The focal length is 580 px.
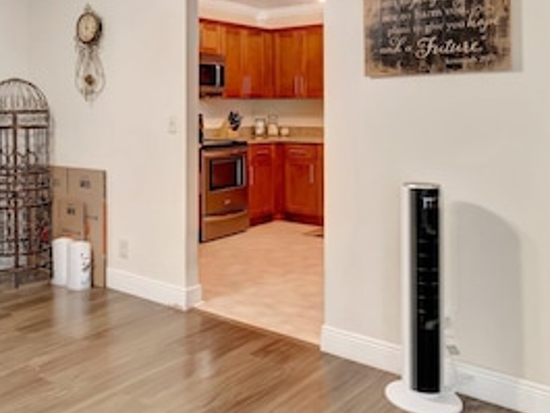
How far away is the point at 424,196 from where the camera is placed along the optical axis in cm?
286

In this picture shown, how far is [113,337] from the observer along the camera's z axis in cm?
343

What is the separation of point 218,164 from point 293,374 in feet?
10.4

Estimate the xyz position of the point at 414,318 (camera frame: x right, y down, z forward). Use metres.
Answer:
(0.58, 0.48, 2.94)

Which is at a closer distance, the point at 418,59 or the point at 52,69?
the point at 418,59

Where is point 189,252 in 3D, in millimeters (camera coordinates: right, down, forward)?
(-597, 297, 3978)

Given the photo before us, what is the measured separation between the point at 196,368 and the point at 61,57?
270cm

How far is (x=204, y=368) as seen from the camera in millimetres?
3155

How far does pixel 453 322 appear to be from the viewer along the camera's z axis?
310 centimetres

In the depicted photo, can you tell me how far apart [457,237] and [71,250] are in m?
2.64

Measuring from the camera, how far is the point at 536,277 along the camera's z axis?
289 cm

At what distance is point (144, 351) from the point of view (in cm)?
328

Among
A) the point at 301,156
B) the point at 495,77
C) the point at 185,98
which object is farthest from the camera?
the point at 301,156

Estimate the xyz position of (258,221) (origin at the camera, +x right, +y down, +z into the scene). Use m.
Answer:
(-0.24, 0.14, 6.95)

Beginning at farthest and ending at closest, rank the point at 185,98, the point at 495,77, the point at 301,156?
the point at 301,156, the point at 185,98, the point at 495,77

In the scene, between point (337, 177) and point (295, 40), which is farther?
point (295, 40)

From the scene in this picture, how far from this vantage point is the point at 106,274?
4.35m

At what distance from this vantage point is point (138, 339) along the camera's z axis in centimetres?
343

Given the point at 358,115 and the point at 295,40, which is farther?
the point at 295,40

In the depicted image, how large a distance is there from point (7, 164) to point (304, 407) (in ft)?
9.93

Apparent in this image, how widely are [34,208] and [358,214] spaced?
267 cm

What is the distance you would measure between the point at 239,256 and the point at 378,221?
2.44 meters

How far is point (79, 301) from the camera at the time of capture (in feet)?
13.1
